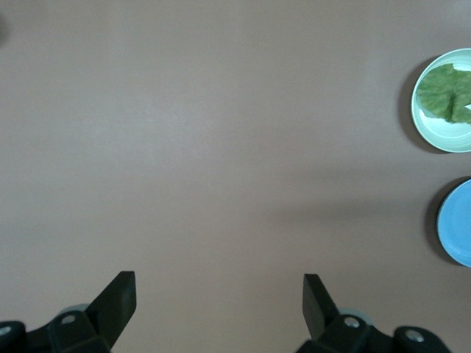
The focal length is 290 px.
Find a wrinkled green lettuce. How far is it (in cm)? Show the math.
Location: (444, 91)
Endpoints: (444, 65), (444, 118)
Size in the image = 118 - 65 = 53 px
Physical size ~ 10.3 cm
Depth = focal length * physical size / size in the image = 290 * 10.3 / 53 = 56.4 cm
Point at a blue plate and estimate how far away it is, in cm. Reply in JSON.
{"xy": [453, 222], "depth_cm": 59.0}
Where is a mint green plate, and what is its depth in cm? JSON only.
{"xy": [450, 137], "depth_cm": 57.4}
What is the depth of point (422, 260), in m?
0.61
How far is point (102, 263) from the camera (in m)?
0.63
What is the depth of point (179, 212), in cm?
61.0
